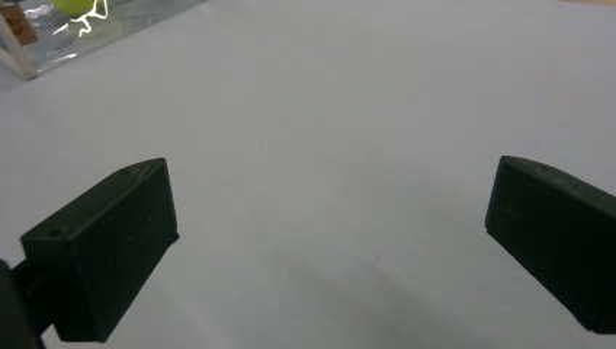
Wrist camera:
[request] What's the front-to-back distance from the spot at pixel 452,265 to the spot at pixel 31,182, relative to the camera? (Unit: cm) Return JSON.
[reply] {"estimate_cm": 6.2}
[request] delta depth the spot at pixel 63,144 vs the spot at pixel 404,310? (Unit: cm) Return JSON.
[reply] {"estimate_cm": 9.5}
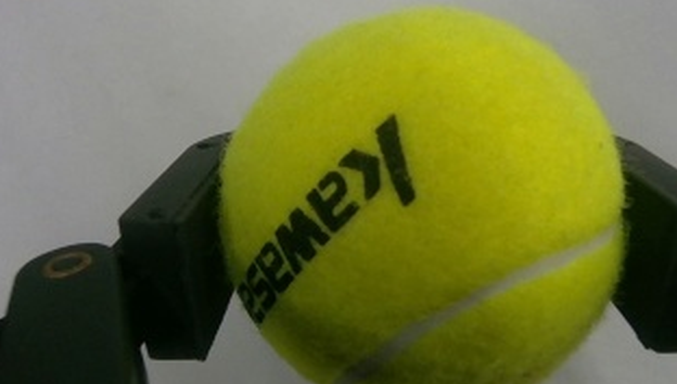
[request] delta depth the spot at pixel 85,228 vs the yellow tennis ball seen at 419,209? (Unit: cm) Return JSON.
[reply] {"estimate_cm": 10.6}
